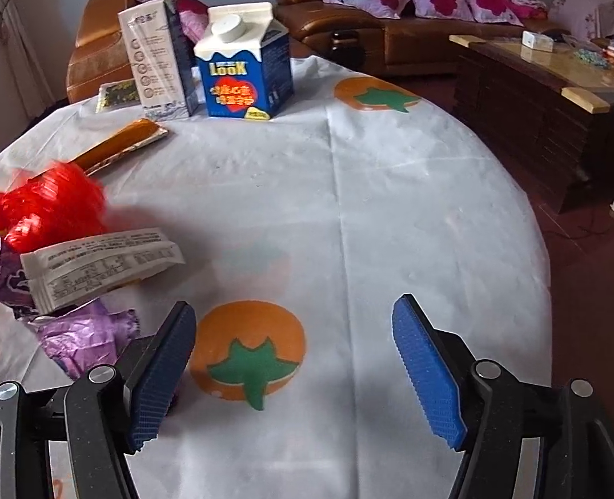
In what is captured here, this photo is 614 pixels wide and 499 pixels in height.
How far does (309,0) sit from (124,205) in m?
2.329

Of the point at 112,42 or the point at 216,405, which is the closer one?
the point at 216,405

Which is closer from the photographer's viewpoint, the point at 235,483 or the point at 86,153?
the point at 235,483

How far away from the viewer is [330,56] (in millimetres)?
1692

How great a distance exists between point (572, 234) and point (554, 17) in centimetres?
264.0

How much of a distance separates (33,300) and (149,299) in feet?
0.211

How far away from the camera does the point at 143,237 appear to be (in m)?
0.186

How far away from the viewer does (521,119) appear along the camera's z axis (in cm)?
111.3

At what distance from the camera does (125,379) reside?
7.3 cm

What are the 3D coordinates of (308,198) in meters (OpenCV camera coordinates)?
(0.001, -0.032, 0.225)

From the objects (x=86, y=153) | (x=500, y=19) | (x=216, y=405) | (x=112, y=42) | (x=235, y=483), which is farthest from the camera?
(x=500, y=19)

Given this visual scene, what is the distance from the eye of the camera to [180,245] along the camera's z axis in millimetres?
204

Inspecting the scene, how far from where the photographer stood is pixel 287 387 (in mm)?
137

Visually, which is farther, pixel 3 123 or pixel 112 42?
pixel 3 123

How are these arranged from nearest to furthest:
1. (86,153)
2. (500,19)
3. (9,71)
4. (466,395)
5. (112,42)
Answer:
(466,395) → (86,153) → (112,42) → (9,71) → (500,19)

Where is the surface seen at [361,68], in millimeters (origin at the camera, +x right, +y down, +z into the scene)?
(319, -1005, 1780)

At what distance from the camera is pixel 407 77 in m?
1.900

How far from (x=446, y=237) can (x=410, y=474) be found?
126 millimetres

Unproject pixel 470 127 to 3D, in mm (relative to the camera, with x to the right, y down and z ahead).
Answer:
(772, -552, 1451)

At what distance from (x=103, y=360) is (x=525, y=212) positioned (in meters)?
0.242

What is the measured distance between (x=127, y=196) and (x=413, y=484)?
0.848 ft

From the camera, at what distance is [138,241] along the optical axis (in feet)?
0.594

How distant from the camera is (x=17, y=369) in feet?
0.450
